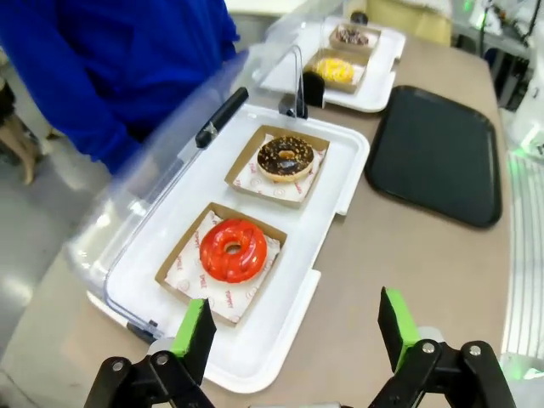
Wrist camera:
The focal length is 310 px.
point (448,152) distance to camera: 20.9 inches
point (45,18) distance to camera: 12.0 inches
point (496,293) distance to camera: 14.5 inches
